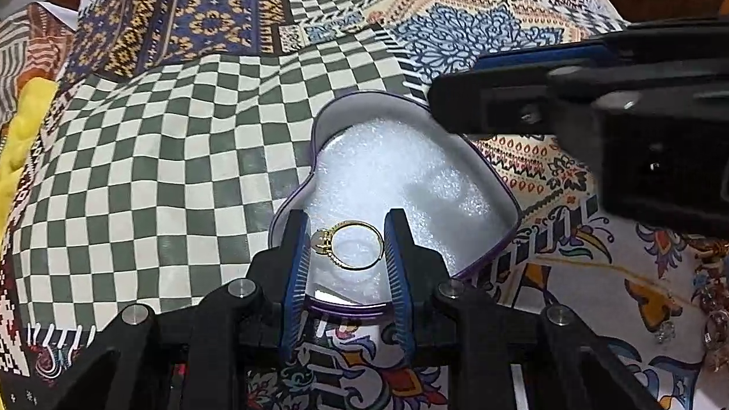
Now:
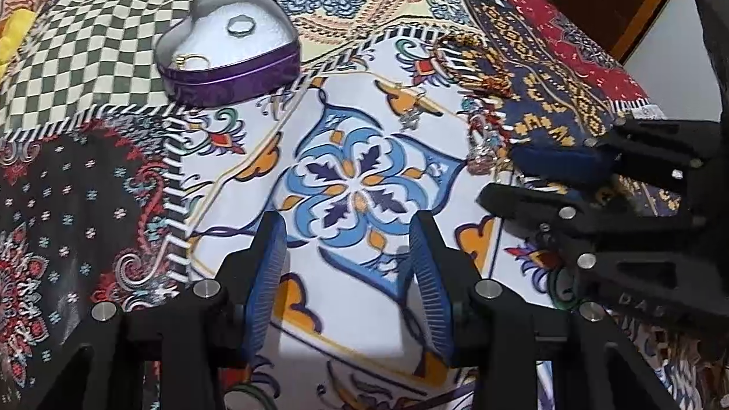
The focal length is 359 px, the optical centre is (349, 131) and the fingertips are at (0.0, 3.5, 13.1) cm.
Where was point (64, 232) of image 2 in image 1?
out of view
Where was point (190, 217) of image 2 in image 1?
out of view
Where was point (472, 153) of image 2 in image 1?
[706, 350]
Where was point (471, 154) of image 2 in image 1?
[706, 351]
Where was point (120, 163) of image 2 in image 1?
out of view
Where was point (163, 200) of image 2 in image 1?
out of view
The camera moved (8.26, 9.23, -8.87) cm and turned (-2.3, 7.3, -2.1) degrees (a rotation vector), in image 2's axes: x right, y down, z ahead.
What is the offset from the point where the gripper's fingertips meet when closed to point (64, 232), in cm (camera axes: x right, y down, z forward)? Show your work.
In image 1: out of view, so can't triangulate
Estimated depth ≈ 14.8 cm
Right of the camera ≈ -16.0 cm
Down from the camera ≈ 5.7 cm
Offset = (right, down, depth) − fingertips = (-16.0, 5.7, 14.8) − (0.0, 3.5, 13.1) = (-16.0, 2.2, 1.7) cm
Between the fingers? no
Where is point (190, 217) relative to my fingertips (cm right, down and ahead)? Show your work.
In image 1: out of view, so can't triangulate
Estimated depth ≈ 17.1 cm
Right of the camera ≈ -8.3 cm
Down from the camera ≈ 4.5 cm
Offset = (right, down, depth) − fingertips = (-8.3, 4.5, 17.1) − (0.0, 3.5, 13.1) = (-8.3, 1.0, 4.0) cm
Between the fingers? no
